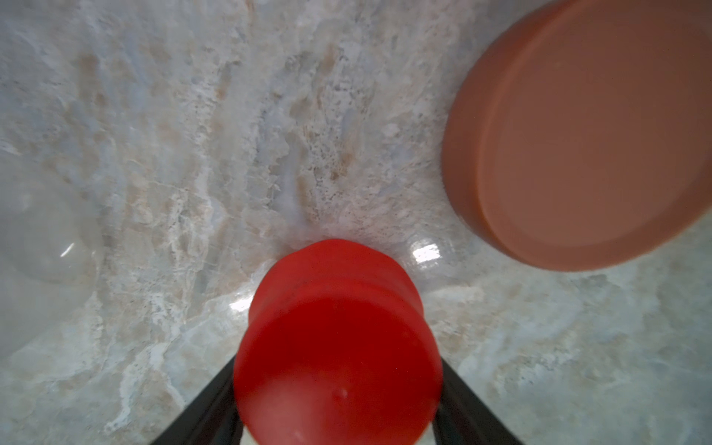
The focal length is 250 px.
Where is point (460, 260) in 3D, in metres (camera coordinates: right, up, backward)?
(0.053, -0.015, -0.111)

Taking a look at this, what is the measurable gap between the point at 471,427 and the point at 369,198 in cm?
7.3

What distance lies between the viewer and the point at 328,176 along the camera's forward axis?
0.10 m

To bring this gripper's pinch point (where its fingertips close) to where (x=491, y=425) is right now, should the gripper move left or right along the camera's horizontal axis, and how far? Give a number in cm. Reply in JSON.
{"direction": "right", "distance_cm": 3.6}

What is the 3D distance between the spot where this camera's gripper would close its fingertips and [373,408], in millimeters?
30

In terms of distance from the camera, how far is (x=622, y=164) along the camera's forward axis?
76 millimetres

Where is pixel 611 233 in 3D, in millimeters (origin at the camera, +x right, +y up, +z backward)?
(91, -3, -84)

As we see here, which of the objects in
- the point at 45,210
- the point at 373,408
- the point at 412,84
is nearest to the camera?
the point at 373,408

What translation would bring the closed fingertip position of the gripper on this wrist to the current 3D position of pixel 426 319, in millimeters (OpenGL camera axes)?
(42, 7, -27)

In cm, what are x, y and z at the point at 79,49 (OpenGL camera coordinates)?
(-9.4, 5.8, -9.0)

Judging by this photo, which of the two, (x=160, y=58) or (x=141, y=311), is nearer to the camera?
(x=160, y=58)

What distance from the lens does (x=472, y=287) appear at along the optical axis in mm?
115

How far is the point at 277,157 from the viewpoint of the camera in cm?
9.9

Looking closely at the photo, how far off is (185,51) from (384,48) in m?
0.07

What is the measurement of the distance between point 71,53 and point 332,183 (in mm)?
104

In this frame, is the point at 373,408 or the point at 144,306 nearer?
the point at 373,408

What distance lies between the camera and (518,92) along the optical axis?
0.07 metres

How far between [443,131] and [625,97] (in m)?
0.05

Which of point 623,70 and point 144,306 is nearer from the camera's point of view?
point 623,70

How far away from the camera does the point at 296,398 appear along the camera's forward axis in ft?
0.21

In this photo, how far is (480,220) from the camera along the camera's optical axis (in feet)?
0.28

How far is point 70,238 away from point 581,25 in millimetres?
202

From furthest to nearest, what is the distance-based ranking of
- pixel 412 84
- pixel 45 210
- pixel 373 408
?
pixel 45 210
pixel 412 84
pixel 373 408

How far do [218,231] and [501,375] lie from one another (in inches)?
6.23

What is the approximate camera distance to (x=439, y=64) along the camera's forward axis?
86 mm

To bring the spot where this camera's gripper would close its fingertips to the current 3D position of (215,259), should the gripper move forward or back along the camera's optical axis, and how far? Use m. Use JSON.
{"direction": "forward", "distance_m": 0.021}

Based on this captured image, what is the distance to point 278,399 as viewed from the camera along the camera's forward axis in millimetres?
66
